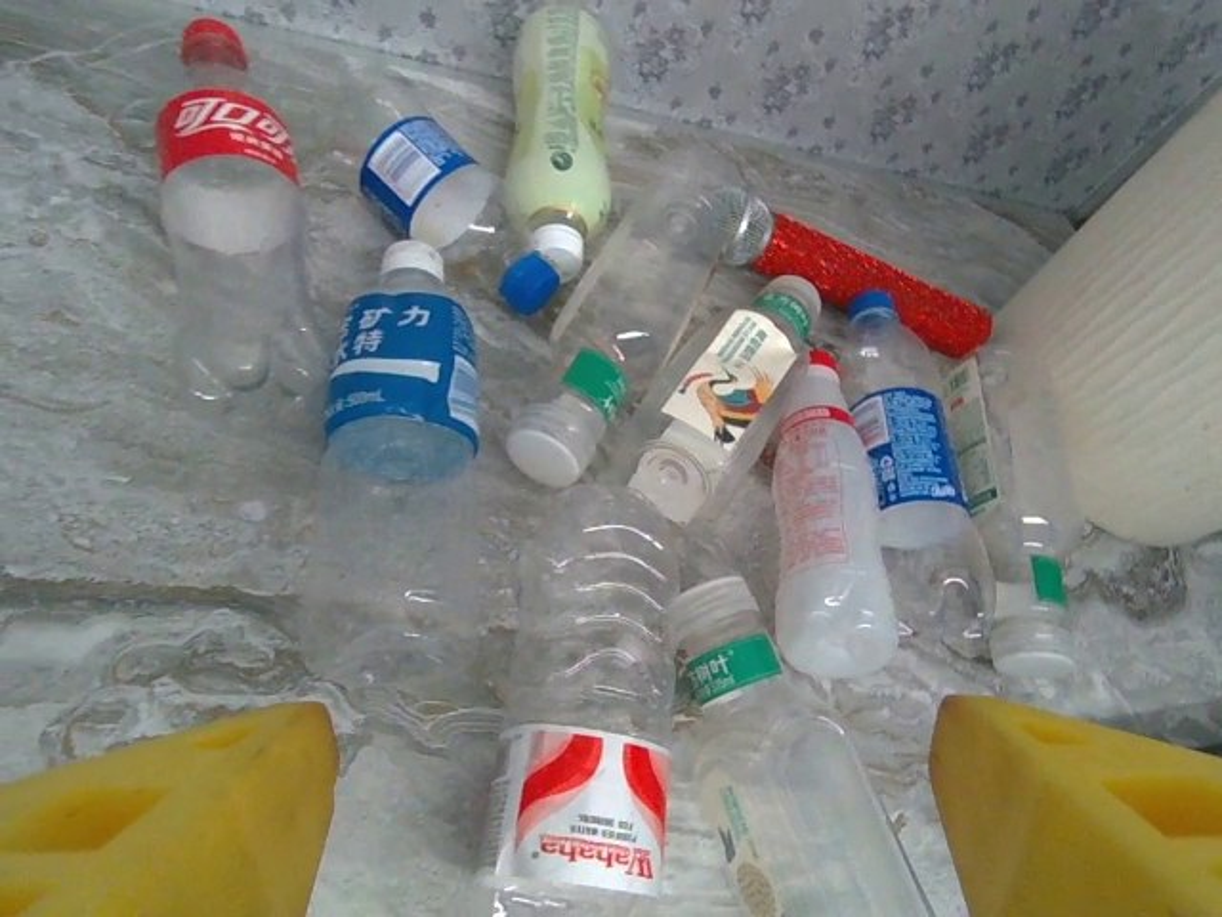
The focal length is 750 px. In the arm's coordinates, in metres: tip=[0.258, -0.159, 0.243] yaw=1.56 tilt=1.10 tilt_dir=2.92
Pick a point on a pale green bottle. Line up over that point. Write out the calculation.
Pale green bottle: pixel (554, 117)
Going straight down, the gripper lands at: (392, 893)
Error right in the image ≈ 0.015 m
Error up in the image ≈ 0.393 m
Image right, in the arm's axes = (cos(yaw), sin(yaw)) = (cos(1.56), sin(1.56)) = (0.011, 1.000)
Image up, in the arm's axes = (-sin(yaw), cos(yaw)) = (-1.000, 0.011)
Move = error right × image right + error up × image up = 0.015 × (0.011, 1.000) + 0.393 × (-1.000, 0.011) = (-0.393, 0.019) m
New position = tip + move = (0.258, -0.159) + (-0.393, 0.019) = (-0.135, -0.140) m
Length of the move = √((-0.393)² + 0.019²) = 0.393 m
Lined up before the move (within 0.02 m)? 0.393 ≥ 0.02, so no
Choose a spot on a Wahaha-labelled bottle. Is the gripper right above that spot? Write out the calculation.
Wahaha-labelled bottle: pixel (581, 709)
Going straight down, the gripper lands at: (392, 893)
Error right in the image ≈ 0.049 m
Error up in the image ≈ 0.055 m
Image right, in the arm's axes = (cos(yaw), sin(yaw)) = (cos(1.56), sin(1.56)) = (0.011, 1.000)
Image up, in the arm's axes = (-sin(yaw), cos(yaw)) = (-1.000, 0.011)
Move = error right × image right + error up × image up = 0.049 × (0.011, 1.000) + 0.055 × (-1.000, 0.011) = (-0.054, 0.050) m
New position = tip + move = (0.258, -0.159) + (-0.054, 0.050) = (0.204, -0.109) m
Length of the move = √((-0.054)² + 0.050²) = 0.074 m
Lined up (within 0.02 m)? 0.074 ≥ 0.02, so no
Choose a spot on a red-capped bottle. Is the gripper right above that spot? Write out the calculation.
Red-capped bottle: pixel (831, 535)
Going straight down, the gripper lands at: (392, 893)
Error right in the image ≈ 0.170 m
Error up in the image ≈ 0.150 m
Image right, in the arm's axes = (cos(yaw), sin(yaw)) = (cos(1.56), sin(1.56)) = (0.011, 1.000)
Image up, in the arm's axes = (-sin(yaw), cos(yaw)) = (-1.000, 0.011)
Move = error right × image right + error up × image up = 0.170 × (0.011, 1.000) + 0.150 × (-1.000, 0.011) = (-0.148, 0.172) m
New position = tip + move = (0.258, -0.159) + (-0.148, 0.172) = (0.110, 0.013) m
Length of the move = √((-0.148)² + 0.172²) = 0.227 m
Lined up (within 0.02 m)? 0.227 ≥ 0.02, so no
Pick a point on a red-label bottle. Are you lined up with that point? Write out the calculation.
Red-label bottle: pixel (228, 184)
Going straight down, the gripper lands at: (392, 893)
Error right in the image ≈ -0.129 m
Error up in the image ≈ 0.271 m
Image right, in the arm's axes = (cos(yaw), sin(yaw)) = (cos(1.56), sin(1.56)) = (0.011, 1.000)
Image up, in the arm's axes = (-sin(yaw), cos(yaw)) = (-1.000, 0.011)
Move = error right × image right + error up × image up = -0.129 × (0.011, 1.000) + 0.271 × (-1.000, 0.011) = (-0.272, -0.126) m
New position = tip + move = (0.258, -0.159) + (-0.272, -0.126) = (-0.014, -0.285) m
Length of the move = √((-0.272)² + (-0.126)²) = 0.300 m
Lined up (within 0.02 m)? 0.300 ≥ 0.02, so no
